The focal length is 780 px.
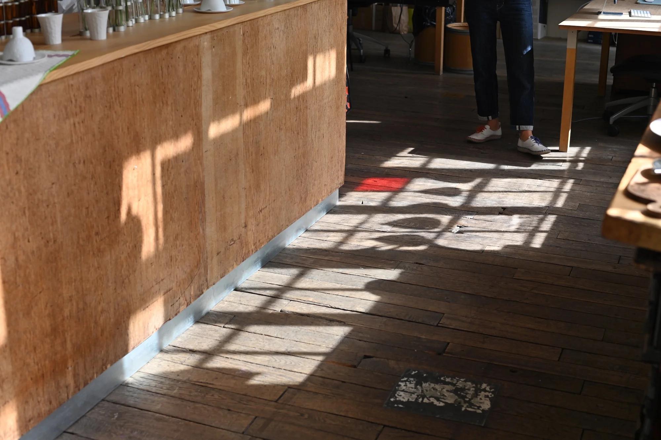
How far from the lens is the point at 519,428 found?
88.0 inches

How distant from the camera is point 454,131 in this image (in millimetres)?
5227

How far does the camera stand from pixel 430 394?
2393mm

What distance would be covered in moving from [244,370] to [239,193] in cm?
72

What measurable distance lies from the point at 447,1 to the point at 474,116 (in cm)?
141

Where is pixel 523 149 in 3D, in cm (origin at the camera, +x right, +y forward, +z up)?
(118, 473, 43)

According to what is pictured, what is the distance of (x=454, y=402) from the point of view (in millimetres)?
2352

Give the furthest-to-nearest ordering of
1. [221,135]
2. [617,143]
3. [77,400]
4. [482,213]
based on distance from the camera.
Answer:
[617,143], [482,213], [221,135], [77,400]

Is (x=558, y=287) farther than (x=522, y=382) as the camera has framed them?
Yes

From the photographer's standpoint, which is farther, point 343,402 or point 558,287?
point 558,287

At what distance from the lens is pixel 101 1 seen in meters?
2.43

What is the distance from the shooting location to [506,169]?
448 cm

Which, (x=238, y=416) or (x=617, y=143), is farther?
(x=617, y=143)

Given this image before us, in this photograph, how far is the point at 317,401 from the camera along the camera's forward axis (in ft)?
7.73

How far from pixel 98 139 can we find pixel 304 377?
0.98 meters

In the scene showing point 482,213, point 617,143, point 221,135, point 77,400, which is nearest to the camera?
point 77,400

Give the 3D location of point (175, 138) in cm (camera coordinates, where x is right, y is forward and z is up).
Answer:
(-49, 247, 26)

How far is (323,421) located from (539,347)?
0.86m

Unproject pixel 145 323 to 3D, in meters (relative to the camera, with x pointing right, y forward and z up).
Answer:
(-0.59, 2.47, -0.33)

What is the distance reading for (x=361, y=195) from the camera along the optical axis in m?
4.10

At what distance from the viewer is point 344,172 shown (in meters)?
4.37

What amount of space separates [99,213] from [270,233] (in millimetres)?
1138

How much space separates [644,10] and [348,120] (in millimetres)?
2043
